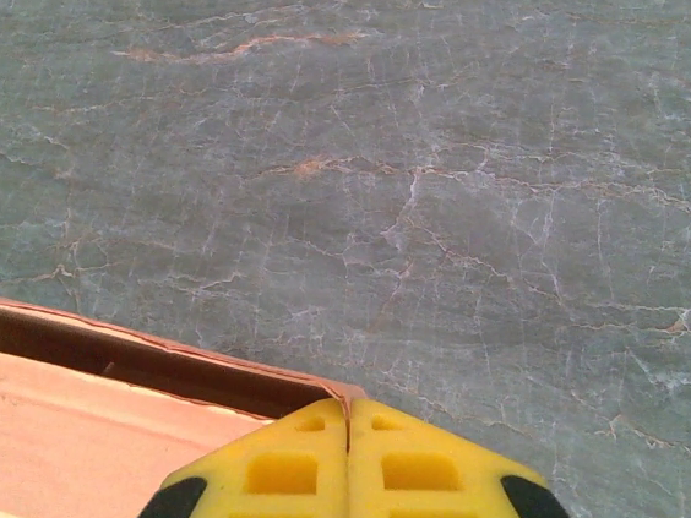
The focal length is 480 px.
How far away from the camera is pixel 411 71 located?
0.287 meters

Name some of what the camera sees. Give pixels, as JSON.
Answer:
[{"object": "box", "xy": [77, 413]}]

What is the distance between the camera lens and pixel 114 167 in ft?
0.969

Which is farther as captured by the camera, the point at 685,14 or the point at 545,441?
the point at 685,14

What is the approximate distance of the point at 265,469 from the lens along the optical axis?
72 millimetres

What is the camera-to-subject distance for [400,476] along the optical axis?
73mm

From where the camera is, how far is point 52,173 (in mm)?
302

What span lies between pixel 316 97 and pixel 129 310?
6.43 inches

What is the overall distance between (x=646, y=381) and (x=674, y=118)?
142mm

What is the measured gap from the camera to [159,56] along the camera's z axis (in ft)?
1.080

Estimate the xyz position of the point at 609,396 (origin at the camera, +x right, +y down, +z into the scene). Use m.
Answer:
(0.111, 0.058, 0.200)

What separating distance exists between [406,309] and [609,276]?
0.312 feet

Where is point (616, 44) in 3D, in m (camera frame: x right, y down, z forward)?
(0.158, -0.125, 0.270)

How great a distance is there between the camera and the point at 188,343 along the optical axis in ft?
0.789

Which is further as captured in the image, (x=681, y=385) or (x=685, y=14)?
(x=685, y=14)

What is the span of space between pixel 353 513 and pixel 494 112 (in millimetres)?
251

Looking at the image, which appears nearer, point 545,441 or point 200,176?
point 545,441

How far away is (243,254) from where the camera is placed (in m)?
0.256
